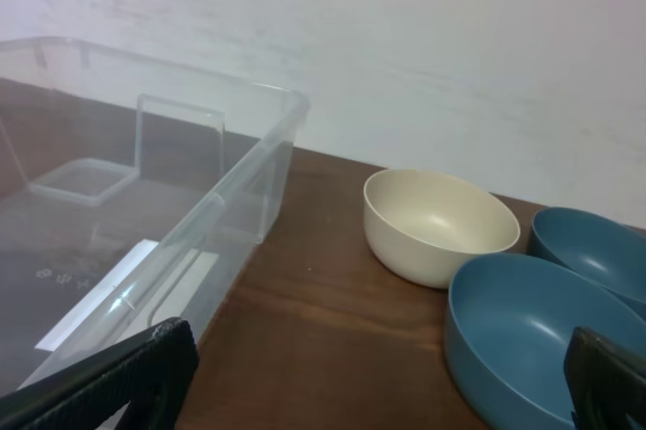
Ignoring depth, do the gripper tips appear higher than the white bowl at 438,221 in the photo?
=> no
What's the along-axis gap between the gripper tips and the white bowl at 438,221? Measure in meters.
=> 0.368 meters
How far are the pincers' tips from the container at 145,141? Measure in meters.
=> 0.419 meters
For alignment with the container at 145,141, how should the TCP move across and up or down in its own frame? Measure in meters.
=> left 0.249 meters, down 0.030 meters
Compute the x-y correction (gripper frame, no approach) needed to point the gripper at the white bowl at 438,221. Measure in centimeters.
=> right 7.7 centimeters, down 14.0 centimeters
